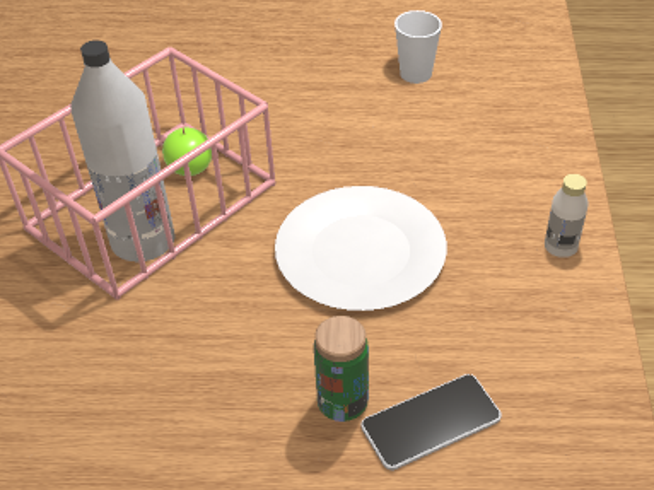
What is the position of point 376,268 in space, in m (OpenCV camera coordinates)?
(0.067, 0.032, 1.303)

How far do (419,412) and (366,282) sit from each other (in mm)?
220

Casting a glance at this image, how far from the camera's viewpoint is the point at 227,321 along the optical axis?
1.253 metres

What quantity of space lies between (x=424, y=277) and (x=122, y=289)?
1.299 ft

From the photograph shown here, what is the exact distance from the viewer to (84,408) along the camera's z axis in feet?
3.829

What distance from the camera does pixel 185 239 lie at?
1340 millimetres

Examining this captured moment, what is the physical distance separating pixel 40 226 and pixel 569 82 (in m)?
0.857

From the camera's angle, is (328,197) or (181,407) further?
(328,197)

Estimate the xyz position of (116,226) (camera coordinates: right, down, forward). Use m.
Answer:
(-0.273, -0.024, 1.286)

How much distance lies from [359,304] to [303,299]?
78mm

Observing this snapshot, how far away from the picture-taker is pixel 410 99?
5.117 ft

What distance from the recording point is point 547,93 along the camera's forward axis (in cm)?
156.4

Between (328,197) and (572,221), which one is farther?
(328,197)

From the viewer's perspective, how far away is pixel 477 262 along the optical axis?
4.302 ft

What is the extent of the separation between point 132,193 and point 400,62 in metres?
0.564

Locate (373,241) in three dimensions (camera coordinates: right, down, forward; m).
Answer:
(0.064, -0.005, 1.339)

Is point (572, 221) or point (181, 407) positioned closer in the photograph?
point (181, 407)

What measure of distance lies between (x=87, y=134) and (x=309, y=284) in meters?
0.332

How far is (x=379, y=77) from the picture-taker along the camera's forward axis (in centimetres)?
160.1

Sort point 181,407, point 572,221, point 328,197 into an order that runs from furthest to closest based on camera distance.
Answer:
1. point 328,197
2. point 572,221
3. point 181,407

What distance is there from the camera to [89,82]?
3.771ft

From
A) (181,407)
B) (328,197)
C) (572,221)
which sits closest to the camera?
(181,407)

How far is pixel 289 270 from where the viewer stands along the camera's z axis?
1.293 meters
